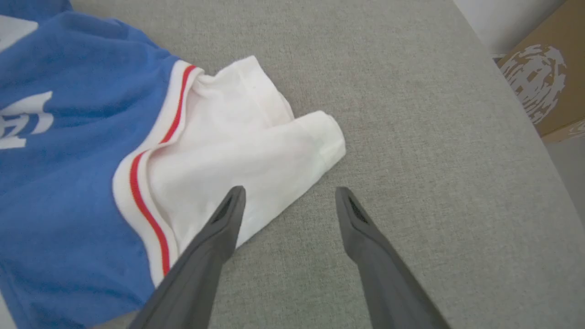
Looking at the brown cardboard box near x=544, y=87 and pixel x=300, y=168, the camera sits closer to pixel x=300, y=168.
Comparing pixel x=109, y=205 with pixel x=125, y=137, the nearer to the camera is pixel x=109, y=205.
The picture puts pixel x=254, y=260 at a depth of 13.7 cm.
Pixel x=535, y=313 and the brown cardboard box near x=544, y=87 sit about 63.2 cm from each other.
